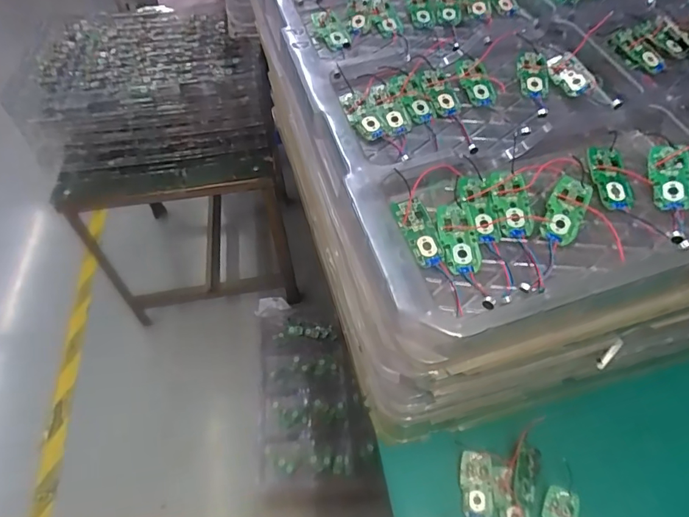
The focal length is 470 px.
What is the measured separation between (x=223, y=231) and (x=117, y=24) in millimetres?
653

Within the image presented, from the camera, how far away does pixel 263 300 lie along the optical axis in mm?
1276

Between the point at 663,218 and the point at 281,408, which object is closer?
the point at 663,218

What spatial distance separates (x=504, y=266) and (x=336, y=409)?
82.2 centimetres

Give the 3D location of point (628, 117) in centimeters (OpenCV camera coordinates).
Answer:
(16.7, -8.3, 27.8)

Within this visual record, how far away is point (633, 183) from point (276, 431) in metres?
0.887

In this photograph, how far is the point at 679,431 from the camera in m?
0.314

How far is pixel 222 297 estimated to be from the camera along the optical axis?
123.2cm

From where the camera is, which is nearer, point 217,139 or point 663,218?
point 663,218

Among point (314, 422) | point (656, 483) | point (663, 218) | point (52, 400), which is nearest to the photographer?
point (663, 218)

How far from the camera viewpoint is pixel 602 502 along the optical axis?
0.952ft

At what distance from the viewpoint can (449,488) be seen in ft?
0.988

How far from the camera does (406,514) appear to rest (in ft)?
0.977

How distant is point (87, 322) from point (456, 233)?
1281mm

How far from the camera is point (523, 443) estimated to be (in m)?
0.305

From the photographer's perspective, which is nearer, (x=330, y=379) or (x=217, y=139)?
(x=217, y=139)

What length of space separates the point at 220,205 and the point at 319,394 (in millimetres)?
728

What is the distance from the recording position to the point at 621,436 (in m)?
0.311

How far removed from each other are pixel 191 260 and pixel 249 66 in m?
0.806

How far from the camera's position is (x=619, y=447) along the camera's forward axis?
1.011 feet

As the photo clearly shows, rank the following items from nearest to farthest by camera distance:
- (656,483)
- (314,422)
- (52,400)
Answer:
(656,483)
(314,422)
(52,400)

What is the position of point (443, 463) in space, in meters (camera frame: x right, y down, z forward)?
(0.065, 0.133, 0.309)

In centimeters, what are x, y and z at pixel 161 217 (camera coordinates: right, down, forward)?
(-59.5, -13.2, 154.1)
